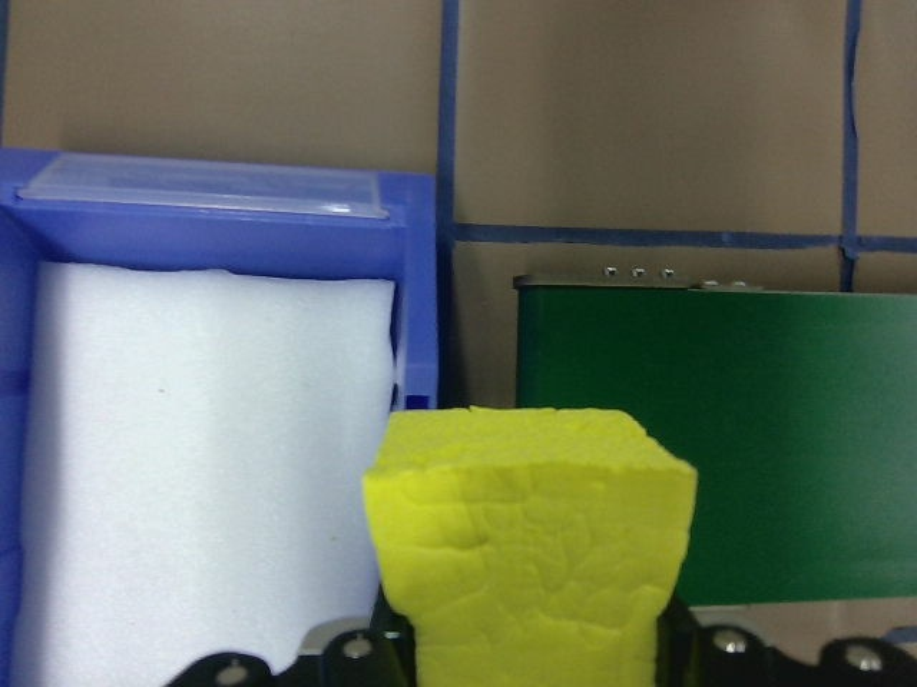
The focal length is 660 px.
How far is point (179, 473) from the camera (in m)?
0.327
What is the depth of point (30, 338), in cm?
31.8
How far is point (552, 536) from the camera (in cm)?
12.2
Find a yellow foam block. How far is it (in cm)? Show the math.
Position in the image: (530, 528)
Opposite edges: (377, 547), (685, 547)
Size in the image = 685 - 377 = 308 px
True size ≈ 5.7 cm
Distance from the camera = focal length · true size / size in the image = 660 · 5.7 / 308 = 12.2 cm
